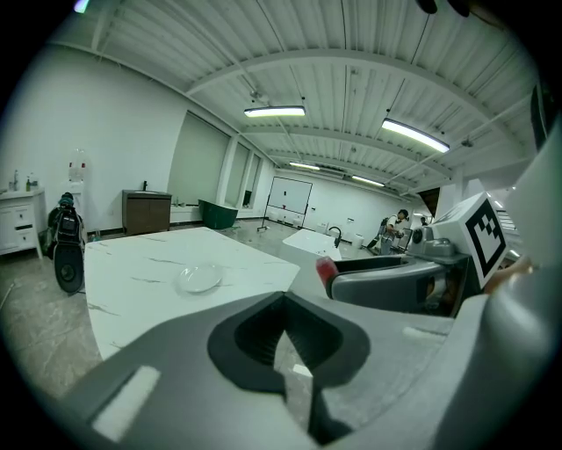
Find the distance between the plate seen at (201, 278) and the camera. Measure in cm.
about 37.1 cm

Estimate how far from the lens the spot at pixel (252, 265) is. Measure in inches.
about 21.7 in

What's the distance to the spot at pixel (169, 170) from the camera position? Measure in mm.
about 2095 mm

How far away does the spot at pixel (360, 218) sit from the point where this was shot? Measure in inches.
about 185.7 in

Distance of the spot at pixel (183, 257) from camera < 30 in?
yes

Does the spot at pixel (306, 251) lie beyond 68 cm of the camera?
yes

